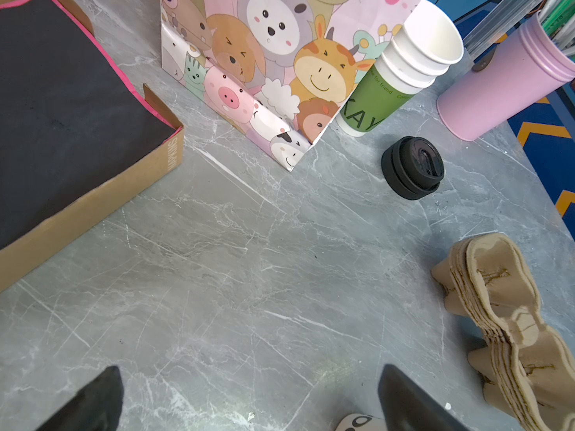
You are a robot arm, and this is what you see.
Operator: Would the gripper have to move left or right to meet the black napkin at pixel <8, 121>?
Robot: Left.
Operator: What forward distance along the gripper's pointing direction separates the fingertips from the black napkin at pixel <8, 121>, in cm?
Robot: 17.5 cm.
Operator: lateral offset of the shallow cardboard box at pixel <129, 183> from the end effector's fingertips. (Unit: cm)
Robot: 11.5 cm to the left.
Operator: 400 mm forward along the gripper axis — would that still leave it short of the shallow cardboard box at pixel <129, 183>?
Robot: No.
